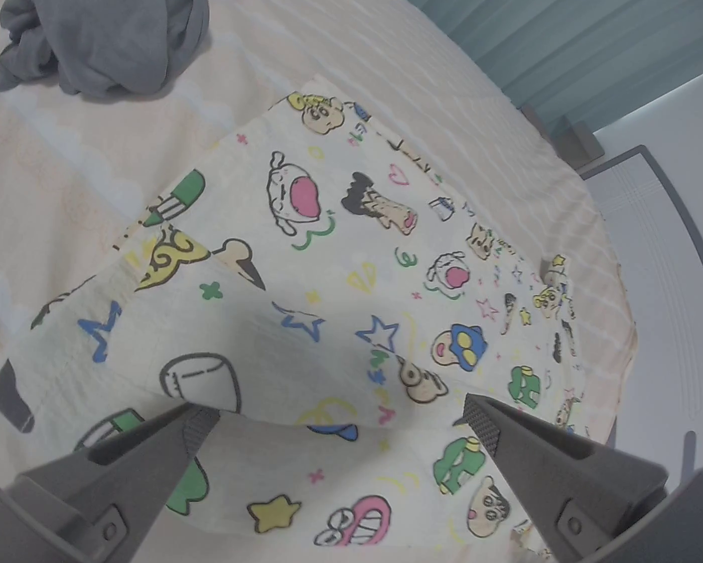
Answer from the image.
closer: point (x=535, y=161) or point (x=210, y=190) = Point (x=210, y=190).
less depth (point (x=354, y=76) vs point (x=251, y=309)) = Point (x=251, y=309).
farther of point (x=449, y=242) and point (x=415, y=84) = Point (x=415, y=84).
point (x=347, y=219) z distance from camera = 16 centimeters.
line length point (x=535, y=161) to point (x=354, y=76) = 65 centimeters.
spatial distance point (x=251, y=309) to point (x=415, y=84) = 39 centimeters.
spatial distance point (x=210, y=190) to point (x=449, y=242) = 19 centimeters.
